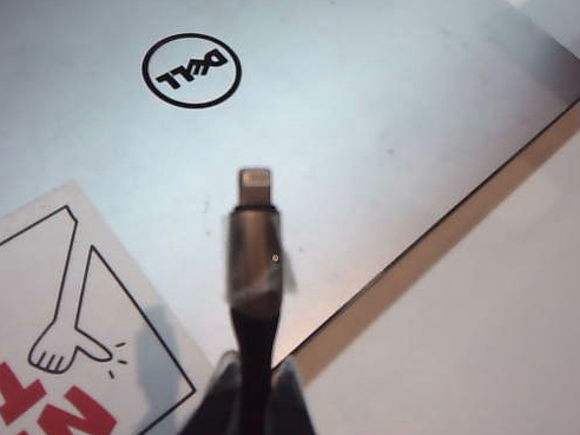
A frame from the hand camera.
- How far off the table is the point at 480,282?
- Roughly 0.000 meters
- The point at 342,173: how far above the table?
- Roughly 0.018 meters
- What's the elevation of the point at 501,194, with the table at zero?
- Roughly 0.000 meters
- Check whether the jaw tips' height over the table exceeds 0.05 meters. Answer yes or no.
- Yes
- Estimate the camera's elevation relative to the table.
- Roughly 0.196 meters
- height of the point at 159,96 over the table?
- Roughly 0.018 meters
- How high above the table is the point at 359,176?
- Roughly 0.018 meters
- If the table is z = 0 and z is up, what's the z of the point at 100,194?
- Roughly 0.019 meters
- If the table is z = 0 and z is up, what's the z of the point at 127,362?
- Roughly 0.018 meters
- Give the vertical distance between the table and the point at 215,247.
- Roughly 0.018 meters
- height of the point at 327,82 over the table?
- Roughly 0.018 meters
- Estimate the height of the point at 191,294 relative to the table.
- Roughly 0.018 meters
